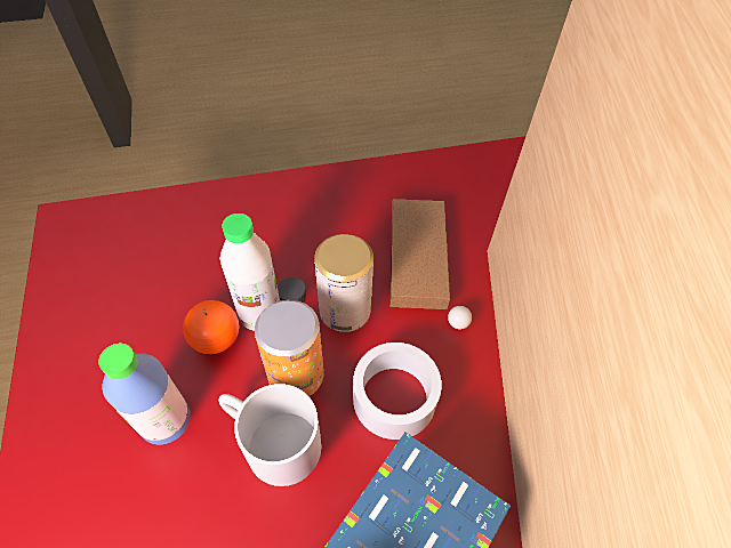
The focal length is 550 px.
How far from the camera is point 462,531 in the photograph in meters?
0.48

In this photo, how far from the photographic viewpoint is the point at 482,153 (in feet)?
2.90

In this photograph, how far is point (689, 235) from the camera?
28.8 centimetres

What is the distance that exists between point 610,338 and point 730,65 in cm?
18.4

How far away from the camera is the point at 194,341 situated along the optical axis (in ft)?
2.07

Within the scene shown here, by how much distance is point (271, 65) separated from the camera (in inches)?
84.44

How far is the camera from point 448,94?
2067mm

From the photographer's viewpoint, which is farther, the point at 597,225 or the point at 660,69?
the point at 597,225

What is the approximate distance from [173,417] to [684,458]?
47.3 cm

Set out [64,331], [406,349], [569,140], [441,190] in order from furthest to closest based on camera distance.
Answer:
[441,190] → [64,331] → [406,349] → [569,140]

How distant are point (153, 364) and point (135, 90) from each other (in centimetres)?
181.5

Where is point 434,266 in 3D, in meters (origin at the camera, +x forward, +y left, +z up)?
(0.718, -0.091, 0.010)

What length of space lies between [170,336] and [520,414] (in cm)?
42.6

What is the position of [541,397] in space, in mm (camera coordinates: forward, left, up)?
(513, -165, -116)

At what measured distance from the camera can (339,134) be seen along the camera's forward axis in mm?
1926

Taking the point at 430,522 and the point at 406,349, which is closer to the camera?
the point at 430,522

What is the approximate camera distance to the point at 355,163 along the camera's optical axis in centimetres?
86.4
